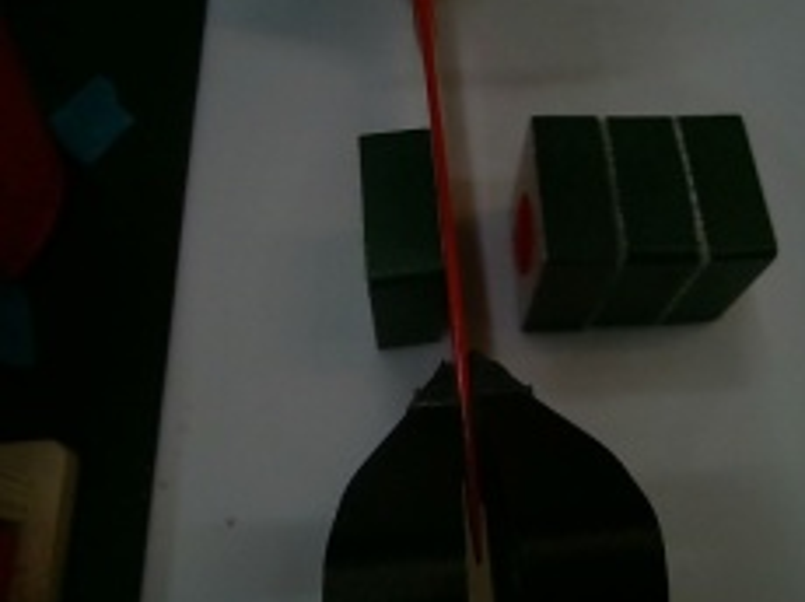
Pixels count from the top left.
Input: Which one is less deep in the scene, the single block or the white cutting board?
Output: The single block
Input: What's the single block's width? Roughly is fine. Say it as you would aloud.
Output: Two centimetres
